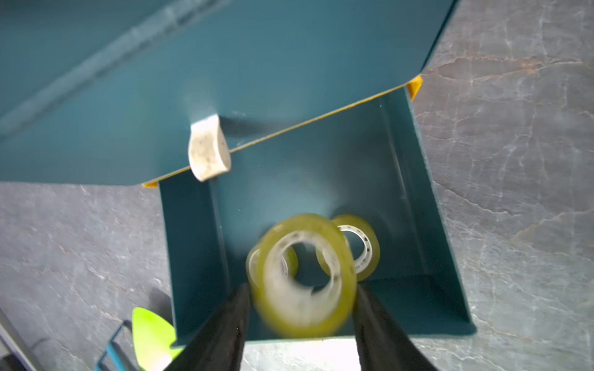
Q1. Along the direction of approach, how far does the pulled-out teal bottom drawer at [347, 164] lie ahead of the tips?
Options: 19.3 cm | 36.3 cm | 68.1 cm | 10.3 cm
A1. 10.3 cm

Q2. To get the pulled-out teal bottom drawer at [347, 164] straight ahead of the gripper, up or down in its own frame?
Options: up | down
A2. up

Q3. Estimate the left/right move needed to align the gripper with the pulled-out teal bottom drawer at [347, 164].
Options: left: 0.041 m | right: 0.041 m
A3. right: 0.041 m

